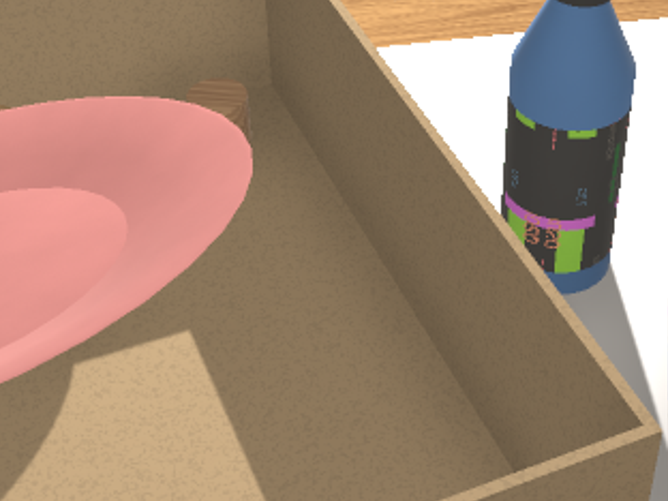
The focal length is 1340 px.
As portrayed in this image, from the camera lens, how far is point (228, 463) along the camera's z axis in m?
0.583

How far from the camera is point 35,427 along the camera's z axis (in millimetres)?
602

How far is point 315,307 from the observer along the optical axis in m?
0.651

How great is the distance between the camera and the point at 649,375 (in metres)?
0.613

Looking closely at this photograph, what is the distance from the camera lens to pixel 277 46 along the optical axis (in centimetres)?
75.2
